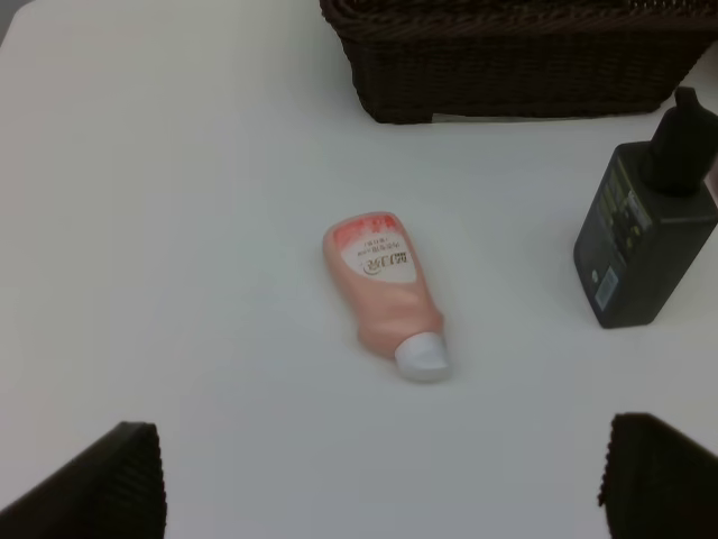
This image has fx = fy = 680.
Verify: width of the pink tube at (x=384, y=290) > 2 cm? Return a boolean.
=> True
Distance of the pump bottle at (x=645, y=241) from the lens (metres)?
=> 0.353 m
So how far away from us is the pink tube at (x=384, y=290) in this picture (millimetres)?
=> 400 mm
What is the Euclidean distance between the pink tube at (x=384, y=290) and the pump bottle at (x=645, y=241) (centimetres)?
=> 14.4 cm
